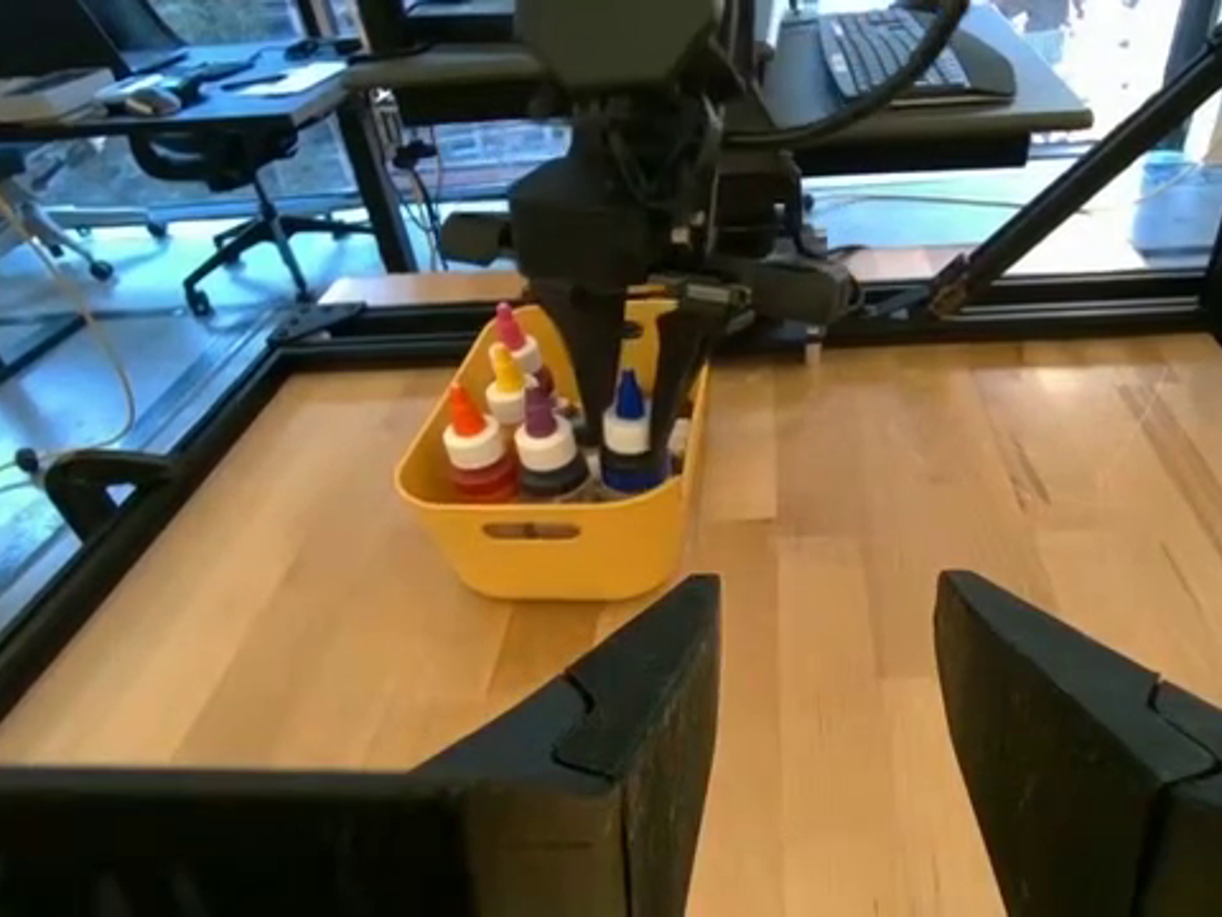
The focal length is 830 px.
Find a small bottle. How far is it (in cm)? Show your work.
Position in the image: (474, 444)
Edge pixels: (468, 394), (490, 503)
Apparent span = √((490 - 468)² + (503 - 394)²) = 111 px
Actual span ≈ 5.4 cm
Distance = focal length · actual span / apparent span = 830 · 5.4 / 111 = 40.4 cm
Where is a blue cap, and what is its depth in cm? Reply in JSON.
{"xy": [627, 406], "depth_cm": 39.1}
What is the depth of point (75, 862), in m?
0.04
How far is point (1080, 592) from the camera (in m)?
0.42
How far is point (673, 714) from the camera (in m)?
0.08
